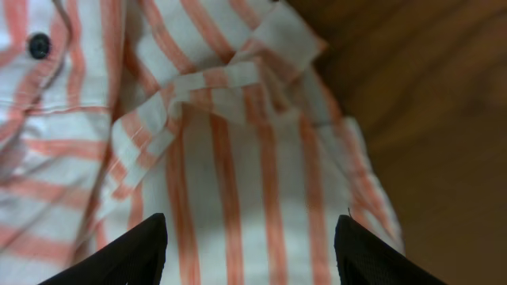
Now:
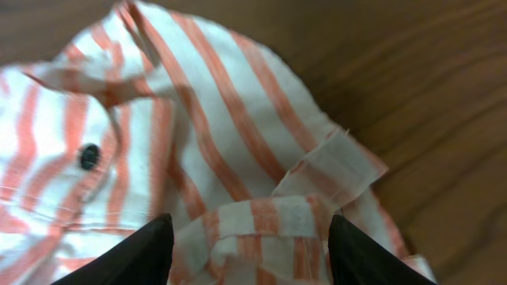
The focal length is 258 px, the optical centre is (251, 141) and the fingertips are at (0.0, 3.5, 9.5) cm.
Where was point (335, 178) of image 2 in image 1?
[280, 54]
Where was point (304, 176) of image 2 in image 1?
[253, 52]
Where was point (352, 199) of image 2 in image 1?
[296, 74]
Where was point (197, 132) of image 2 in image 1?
[151, 25]
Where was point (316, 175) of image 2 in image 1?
[264, 51]
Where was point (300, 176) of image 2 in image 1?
[249, 53]
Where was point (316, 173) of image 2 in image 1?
[263, 49]
